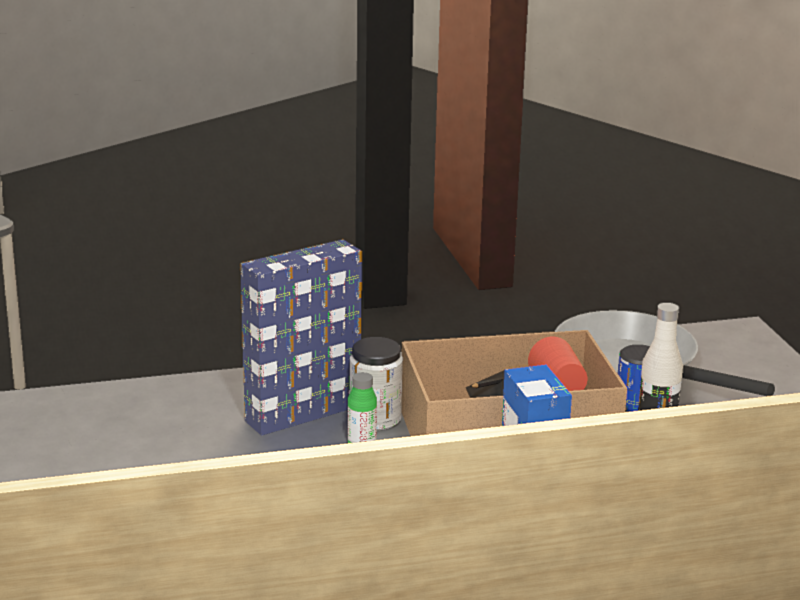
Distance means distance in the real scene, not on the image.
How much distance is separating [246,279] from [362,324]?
214.4 cm

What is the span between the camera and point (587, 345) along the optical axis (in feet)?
8.059

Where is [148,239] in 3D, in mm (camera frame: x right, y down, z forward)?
(-807, -194, 4983)

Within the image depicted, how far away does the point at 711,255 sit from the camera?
16.243 ft

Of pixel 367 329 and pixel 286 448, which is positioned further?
pixel 367 329

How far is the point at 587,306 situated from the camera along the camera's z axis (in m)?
4.580

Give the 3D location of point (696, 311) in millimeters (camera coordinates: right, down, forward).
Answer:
(871, 34, 4563)

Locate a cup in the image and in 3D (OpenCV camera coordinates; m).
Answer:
(559, 362), at (0.239, 0.094, 2.330)

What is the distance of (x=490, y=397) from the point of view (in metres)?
2.253

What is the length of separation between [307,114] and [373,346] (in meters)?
3.907

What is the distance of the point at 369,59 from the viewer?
4221 millimetres

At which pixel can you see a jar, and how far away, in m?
[383, 373], 2.355 m

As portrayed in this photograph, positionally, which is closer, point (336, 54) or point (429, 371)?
point (429, 371)

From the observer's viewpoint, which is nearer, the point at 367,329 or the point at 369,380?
the point at 369,380

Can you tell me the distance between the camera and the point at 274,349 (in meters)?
2.333

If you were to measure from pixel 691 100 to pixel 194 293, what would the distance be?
2.229 meters

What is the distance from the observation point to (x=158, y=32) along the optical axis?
579.7 cm

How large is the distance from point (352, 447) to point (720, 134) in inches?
171.81

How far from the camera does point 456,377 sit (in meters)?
2.452
